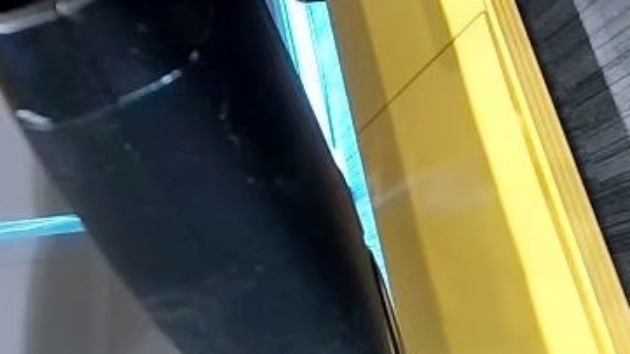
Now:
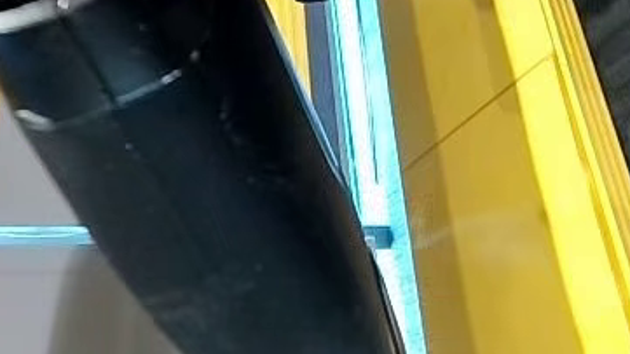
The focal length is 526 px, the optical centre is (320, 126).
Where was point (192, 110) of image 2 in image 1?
on the gripper
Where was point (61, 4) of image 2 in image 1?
on the gripper
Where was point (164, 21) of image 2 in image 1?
on the gripper
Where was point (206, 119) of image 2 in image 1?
on the gripper
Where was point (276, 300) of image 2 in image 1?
on the gripper
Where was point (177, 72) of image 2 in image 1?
on the gripper
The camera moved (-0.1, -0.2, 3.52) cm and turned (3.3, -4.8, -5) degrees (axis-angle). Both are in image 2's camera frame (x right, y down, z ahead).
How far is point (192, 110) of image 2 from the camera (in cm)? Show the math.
Match in image 1: it moves with the camera, so can't triangulate
Estimated depth ≈ 6.3 cm
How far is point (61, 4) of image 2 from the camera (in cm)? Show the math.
Match in image 1: it moves with the camera, so can't triangulate
Estimated depth ≈ 5.4 cm
